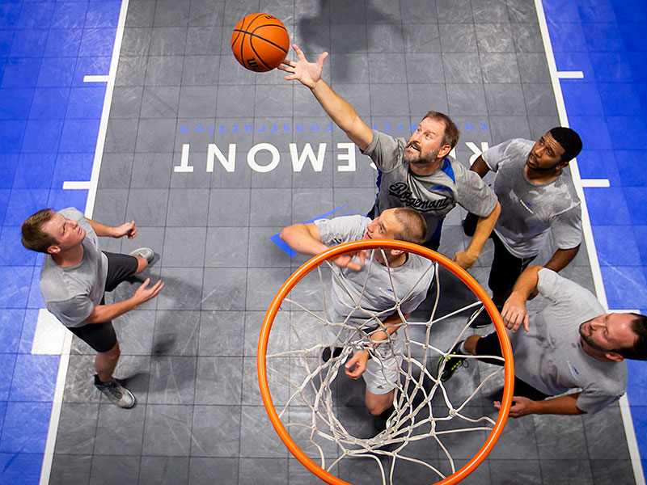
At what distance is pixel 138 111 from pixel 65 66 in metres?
1.19

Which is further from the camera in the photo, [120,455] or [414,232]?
[120,455]

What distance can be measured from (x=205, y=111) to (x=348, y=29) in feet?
6.48

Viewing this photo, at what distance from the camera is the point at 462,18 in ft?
19.0

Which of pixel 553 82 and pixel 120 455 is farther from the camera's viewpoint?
pixel 553 82

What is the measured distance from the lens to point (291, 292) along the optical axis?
4.44 metres

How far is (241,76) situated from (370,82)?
1464 millimetres

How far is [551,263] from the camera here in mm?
3612

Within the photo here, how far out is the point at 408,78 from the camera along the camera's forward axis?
544cm

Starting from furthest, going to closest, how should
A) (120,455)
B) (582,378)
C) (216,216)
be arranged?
(216,216) → (120,455) → (582,378)

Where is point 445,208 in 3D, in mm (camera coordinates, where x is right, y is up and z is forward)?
(883, 243, 3497)

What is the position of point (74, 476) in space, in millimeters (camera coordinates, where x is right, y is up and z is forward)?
(-2012, -1888, 3890)

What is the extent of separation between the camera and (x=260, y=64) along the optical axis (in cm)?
397

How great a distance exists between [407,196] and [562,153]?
1050 millimetres

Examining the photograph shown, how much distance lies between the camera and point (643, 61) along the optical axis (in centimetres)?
560

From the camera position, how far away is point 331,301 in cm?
347

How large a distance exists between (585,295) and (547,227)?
0.66 metres

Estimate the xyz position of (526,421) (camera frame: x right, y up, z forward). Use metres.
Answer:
(1.68, -1.48, 3.99)

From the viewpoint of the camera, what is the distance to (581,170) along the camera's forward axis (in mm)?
5027

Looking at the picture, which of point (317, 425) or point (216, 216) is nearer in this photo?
point (317, 425)

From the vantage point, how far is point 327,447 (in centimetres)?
392

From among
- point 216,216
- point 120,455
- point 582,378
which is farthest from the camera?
point 216,216

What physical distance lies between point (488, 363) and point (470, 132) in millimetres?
2447
